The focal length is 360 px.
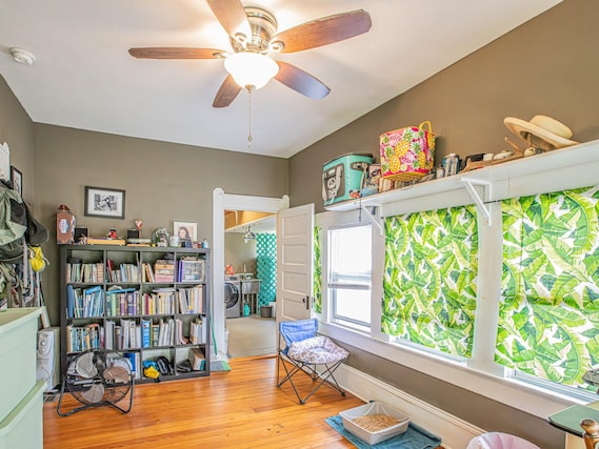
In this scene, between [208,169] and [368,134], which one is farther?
[208,169]

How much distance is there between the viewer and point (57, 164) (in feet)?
12.1

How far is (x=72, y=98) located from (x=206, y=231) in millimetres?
1992

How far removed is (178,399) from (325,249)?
208 centimetres

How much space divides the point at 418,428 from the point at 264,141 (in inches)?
127

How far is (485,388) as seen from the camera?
2.24 m

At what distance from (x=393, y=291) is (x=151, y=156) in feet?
10.2

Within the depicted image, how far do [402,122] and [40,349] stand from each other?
379 cm

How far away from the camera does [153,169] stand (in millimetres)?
4140

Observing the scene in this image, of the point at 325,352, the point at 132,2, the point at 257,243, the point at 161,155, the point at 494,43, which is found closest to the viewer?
the point at 132,2

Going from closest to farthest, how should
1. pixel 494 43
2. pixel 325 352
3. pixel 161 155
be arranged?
pixel 494 43 → pixel 325 352 → pixel 161 155

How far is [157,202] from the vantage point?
4.14 m

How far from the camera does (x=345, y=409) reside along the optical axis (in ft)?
10.3

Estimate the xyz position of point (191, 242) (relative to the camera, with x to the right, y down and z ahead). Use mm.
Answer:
(-1266, 207, 4092)

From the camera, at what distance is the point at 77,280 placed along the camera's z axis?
11.6 feet

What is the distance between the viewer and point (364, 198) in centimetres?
294

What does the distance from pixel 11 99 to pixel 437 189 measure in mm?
3450

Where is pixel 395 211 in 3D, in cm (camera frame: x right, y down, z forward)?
(79, -11, 299)

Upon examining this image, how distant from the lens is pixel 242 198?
463 centimetres

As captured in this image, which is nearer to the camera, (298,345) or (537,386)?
(537,386)

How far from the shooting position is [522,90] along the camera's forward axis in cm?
213

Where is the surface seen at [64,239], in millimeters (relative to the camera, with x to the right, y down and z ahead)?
(-2354, 147, 3474)

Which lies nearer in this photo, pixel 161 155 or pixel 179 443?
pixel 179 443
